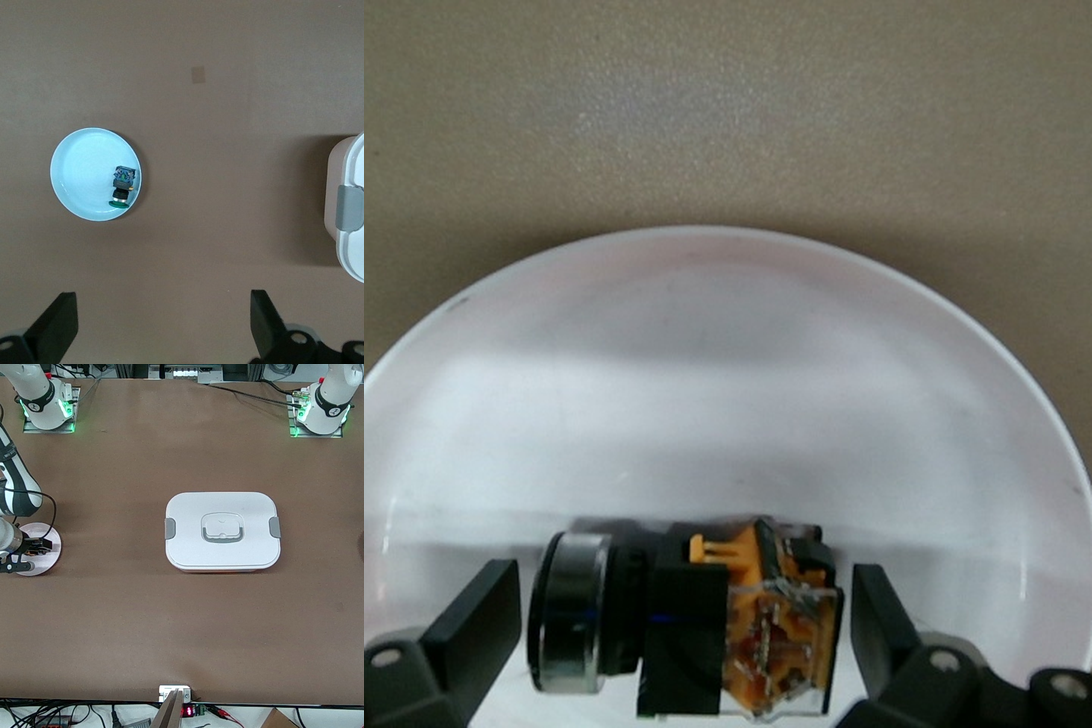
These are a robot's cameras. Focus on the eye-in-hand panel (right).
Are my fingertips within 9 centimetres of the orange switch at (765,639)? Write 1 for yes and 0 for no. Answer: 1
